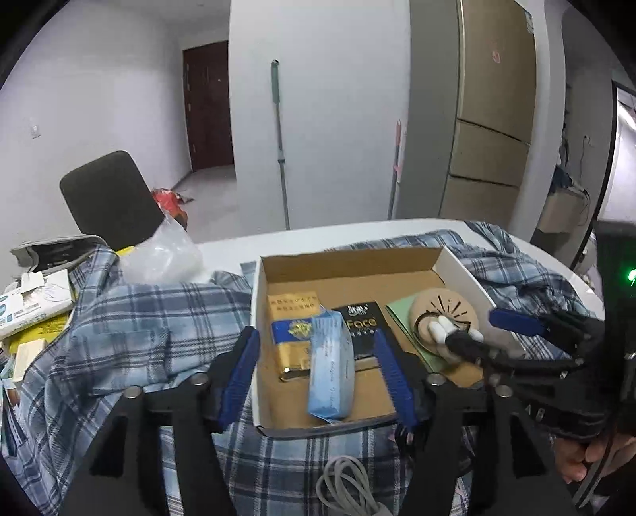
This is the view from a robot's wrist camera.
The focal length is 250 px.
Looking through the camera, the surface at column 311, row 97 is about 101.7 cm away.
Looking through the camera, the surface at column 433, row 159 is about 97.7 cm away.
Looking through the camera, the surface at column 513, row 291 is about 26.7 cm away.
Looking through the camera, the surface at column 426, row 160 is about 103.6 cm away.
Looking through the camera, the surface at column 360, row 295 is about 27.7 cm away.
Looking through the camera, the surface at column 343, row 393 is about 14.8 cm away.
The surface at column 289, row 260 has a depth from the camera of 27.4 cm.
